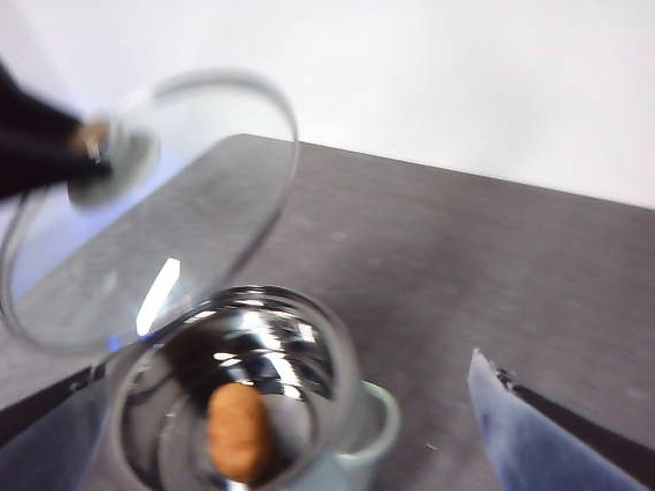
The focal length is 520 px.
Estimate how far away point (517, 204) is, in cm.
74.1
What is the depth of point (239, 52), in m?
0.95
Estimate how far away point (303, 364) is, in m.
0.55
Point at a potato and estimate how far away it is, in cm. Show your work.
Pixel: (237, 432)
Edges: (239, 382), (239, 485)
Apparent span = 485 - 382 = 103 px
Real span ≈ 9.0 cm
Depth = focal length × real span / apparent span = 520 × 9.0 / 103 = 45.4 cm
